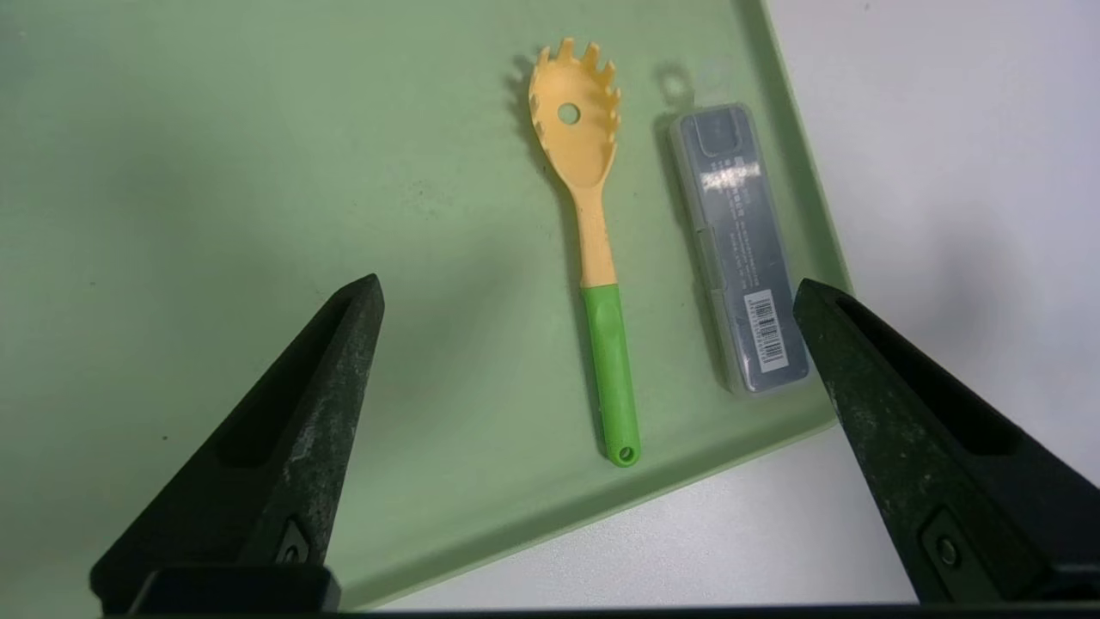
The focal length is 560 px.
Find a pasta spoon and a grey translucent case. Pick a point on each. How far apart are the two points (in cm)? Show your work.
Pasta spoon: at (594, 248), depth ≈ 22.8 cm
Grey translucent case: at (740, 248), depth ≈ 23.6 cm
Offset in the image plane ≈ 6.3 cm
Depth offset = 23.6 - 22.8 = 0.8 cm
Total distance = √(offset in the image plane² + depth offset²) = √(6.3² + 0.8²) = 6.4 cm
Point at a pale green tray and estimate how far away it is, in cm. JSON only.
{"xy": [216, 173], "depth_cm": 21.9}
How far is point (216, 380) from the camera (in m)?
0.216
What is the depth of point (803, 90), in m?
0.264
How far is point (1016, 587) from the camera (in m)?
0.066
